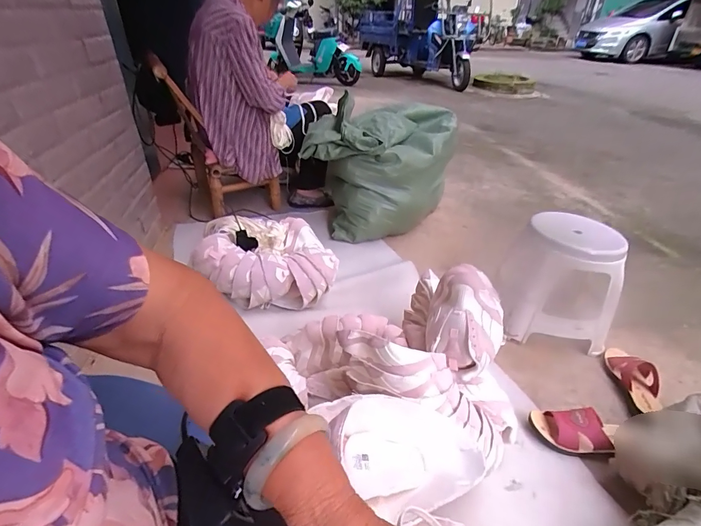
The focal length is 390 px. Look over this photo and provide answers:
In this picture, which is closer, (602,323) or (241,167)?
(602,323)

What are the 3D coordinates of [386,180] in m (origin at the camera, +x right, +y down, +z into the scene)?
(0.127, -0.292, 1.361)

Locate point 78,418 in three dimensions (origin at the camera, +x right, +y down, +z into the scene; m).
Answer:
(-0.144, 0.082, 0.203)

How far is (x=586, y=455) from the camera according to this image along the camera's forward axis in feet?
2.64

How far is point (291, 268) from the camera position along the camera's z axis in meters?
1.09

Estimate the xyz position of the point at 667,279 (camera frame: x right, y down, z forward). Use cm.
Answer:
(118.6, 6.3, 144.1)

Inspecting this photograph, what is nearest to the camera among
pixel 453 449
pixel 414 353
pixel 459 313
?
pixel 453 449

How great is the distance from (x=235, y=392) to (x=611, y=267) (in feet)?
3.34

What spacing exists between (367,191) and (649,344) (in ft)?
3.29

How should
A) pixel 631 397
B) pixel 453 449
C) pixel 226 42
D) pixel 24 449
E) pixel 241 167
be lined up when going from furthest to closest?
pixel 241 167, pixel 226 42, pixel 631 397, pixel 453 449, pixel 24 449

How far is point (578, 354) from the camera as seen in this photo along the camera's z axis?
1029mm

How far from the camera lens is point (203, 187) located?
1.77m

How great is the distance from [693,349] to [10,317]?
1.50 metres

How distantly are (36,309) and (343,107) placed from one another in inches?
50.22

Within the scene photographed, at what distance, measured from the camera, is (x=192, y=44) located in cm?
129.9

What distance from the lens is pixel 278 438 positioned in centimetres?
23.7

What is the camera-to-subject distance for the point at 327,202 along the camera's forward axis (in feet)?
5.87

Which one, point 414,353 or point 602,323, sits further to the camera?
point 602,323

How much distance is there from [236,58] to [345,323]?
975mm

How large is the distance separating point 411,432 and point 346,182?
1.04 m

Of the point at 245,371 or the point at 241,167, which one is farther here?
the point at 241,167

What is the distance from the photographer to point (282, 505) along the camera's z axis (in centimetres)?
22.3

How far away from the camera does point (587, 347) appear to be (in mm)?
1065
